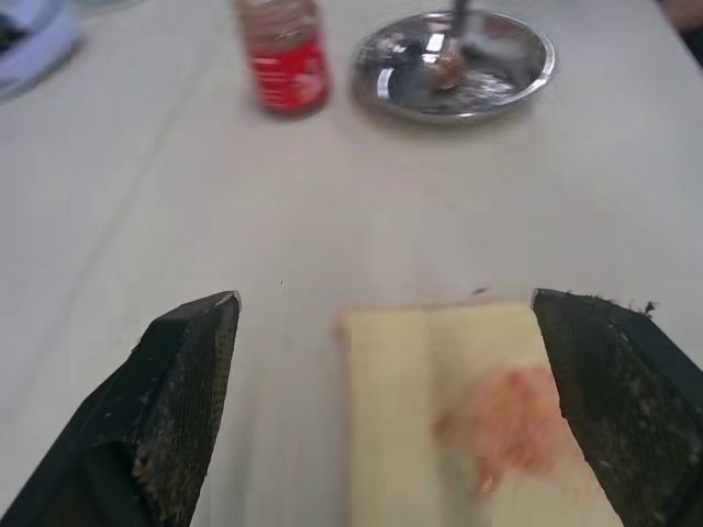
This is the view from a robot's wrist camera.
Input: Can you estimate how far the spot at (65, 354) is from the point located at (483, 417)? Use inches. Answer in a sentence.
Output: Going straight from the point located at (483, 417) to the spot at (65, 354) covers 8.2 inches.
Input: How far back from the lens is the spot at (191, 141)? Use inches. Answer in a sentence.
Output: The camera sees the spot at (191, 141) at a depth of 12.7 inches.
Input: Give the depth of the point located at (483, 417) relative to the camera. Use inches. Answer in a sentence.
Output: Looking through the camera, the point located at (483, 417) is about 6.8 inches away.
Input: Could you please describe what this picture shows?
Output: A gripper with two dark, worn fingers is over a white surface, near a pale yellow rectangular item with a reddish-pink smear on it, with a shiny metal dish holding a utensil and a clear container with a red label farther back.
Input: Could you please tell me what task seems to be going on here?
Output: It looks like a reddish-pink food or paste is being spread on a pale yellow item.
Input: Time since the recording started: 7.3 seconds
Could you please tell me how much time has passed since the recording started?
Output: 7.3 seconds have passed since the recording started.
Input: quick q: the spot at (627, 427) under 1.3 inches from the cam?
Output: no
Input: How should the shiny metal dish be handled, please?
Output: Keep it level, holding the rim.
